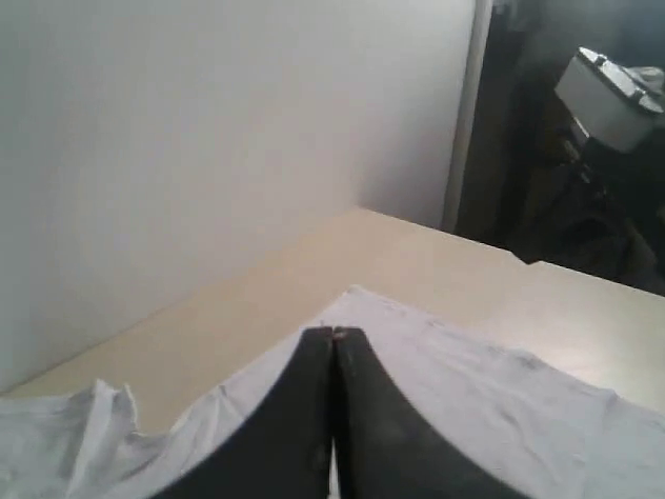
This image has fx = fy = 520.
(1) Is the distance from the camera to pixel (x=430, y=183) smaller than the distance from the camera to pixel (x=54, y=287)? True or false?
Solution: false
(2) distance camera pixel (x=166, y=68)
In cm, please.
Solution: 60.0 cm
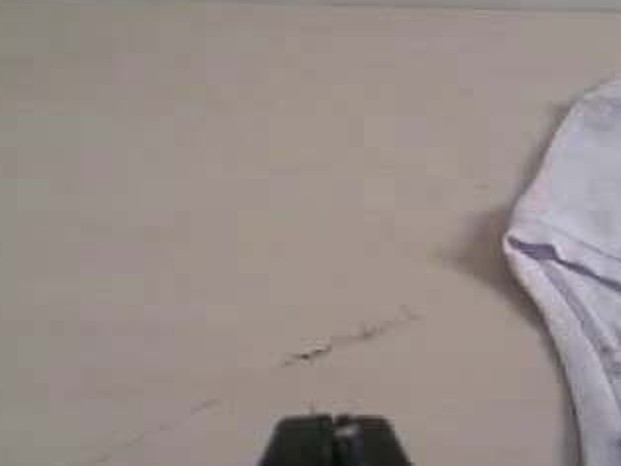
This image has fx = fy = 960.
(3) Is the distance from the camera to pixel (x=315, y=459) smaller than the distance from the camera to pixel (x=419, y=276)? True or false?
Solution: true
(4) distance camera pixel (x=464, y=276)
In cm, please.
Solution: 43.0 cm
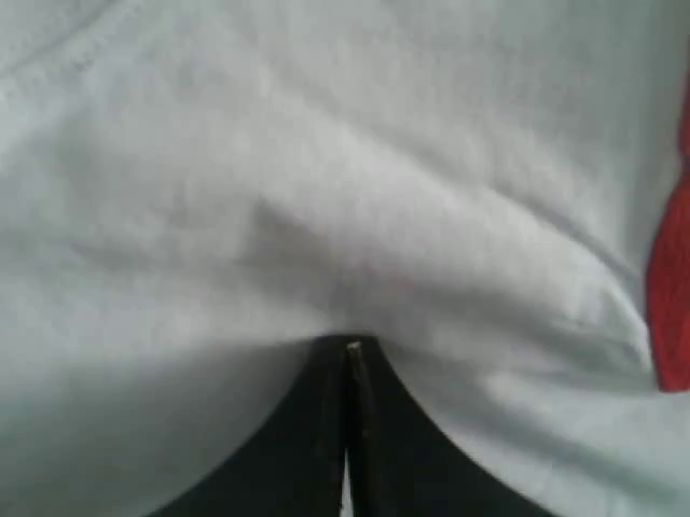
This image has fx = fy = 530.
(5) Is the distance from the camera to pixel (x=19, y=159) smaller than the distance from the camera to pixel (x=315, y=473)? True or false?
Solution: false
(6) distance camera pixel (x=71, y=358)
In cm, please.
Solution: 10.5 cm
